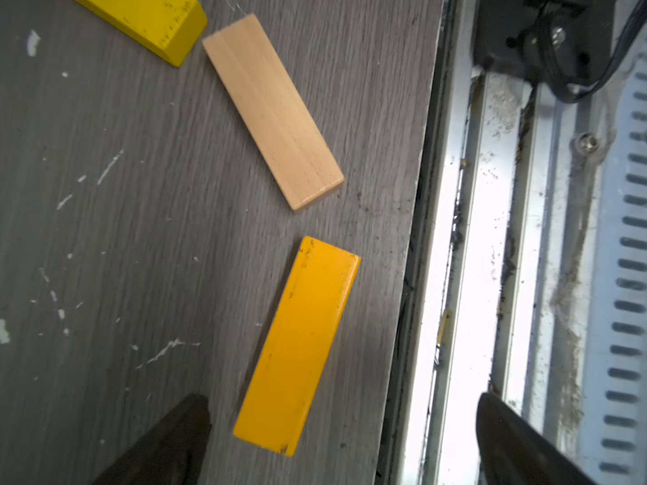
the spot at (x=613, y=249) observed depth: 15.7cm.
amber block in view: Yes.
